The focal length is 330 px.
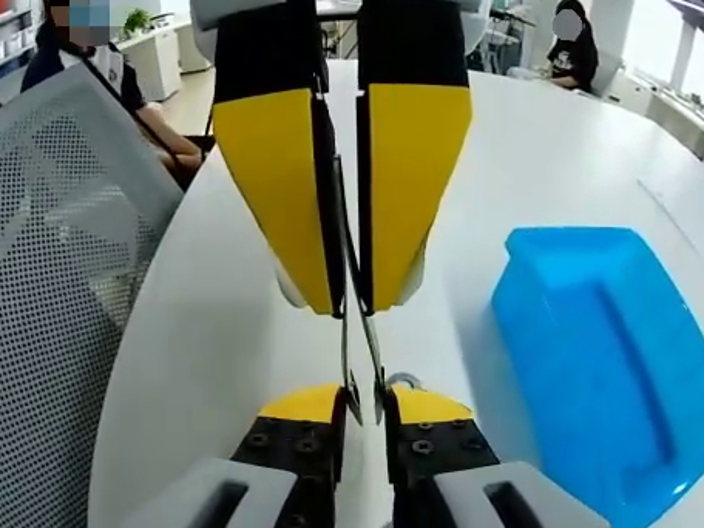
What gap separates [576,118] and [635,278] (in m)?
0.493

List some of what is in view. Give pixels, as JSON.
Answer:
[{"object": "washer", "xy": [408, 382]}]

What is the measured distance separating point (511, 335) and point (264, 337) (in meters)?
0.137

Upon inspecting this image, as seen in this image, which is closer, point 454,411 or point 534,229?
point 454,411

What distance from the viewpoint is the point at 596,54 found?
1305mm

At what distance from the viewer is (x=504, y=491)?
0.051 meters

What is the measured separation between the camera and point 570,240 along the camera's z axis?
164 mm

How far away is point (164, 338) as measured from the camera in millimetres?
167

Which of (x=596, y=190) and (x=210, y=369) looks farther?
(x=596, y=190)

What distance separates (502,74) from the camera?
193.5cm

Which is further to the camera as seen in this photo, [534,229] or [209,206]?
[209,206]

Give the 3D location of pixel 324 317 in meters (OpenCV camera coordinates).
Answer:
(-0.015, 0.030, 0.185)

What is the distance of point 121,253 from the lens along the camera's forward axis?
204 millimetres

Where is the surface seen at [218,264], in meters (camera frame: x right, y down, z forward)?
(-0.090, 0.002, 0.208)

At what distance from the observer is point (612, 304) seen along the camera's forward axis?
182 millimetres

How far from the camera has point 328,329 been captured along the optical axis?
17.9 centimetres

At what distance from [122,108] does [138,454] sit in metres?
0.246

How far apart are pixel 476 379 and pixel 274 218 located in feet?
0.475
